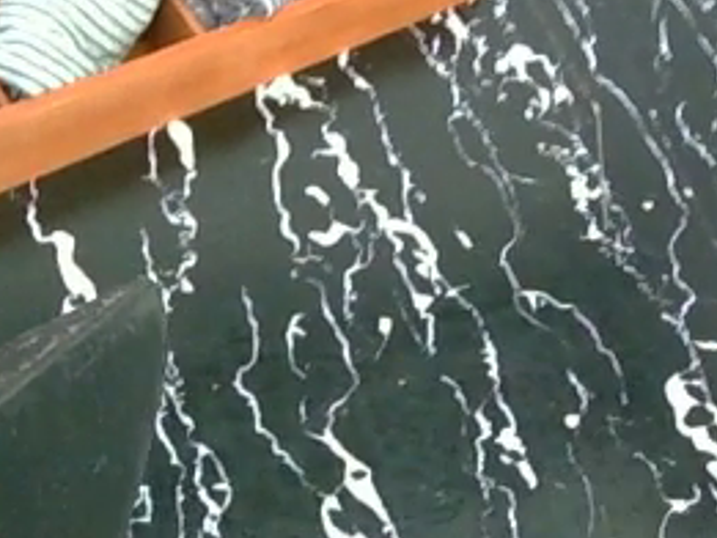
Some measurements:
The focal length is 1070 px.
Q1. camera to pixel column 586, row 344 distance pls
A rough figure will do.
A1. Pixel column 586, row 344 sits about 479 mm away.

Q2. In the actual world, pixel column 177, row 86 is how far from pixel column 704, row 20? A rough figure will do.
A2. It comes to 311 mm.

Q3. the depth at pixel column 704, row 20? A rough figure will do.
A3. About 592 mm.

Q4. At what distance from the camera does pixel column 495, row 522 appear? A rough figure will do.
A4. I'd say 434 mm.

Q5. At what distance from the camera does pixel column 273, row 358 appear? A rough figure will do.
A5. The camera is 446 mm from pixel column 273, row 358.

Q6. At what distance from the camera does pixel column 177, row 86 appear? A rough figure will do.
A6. 464 mm or so.

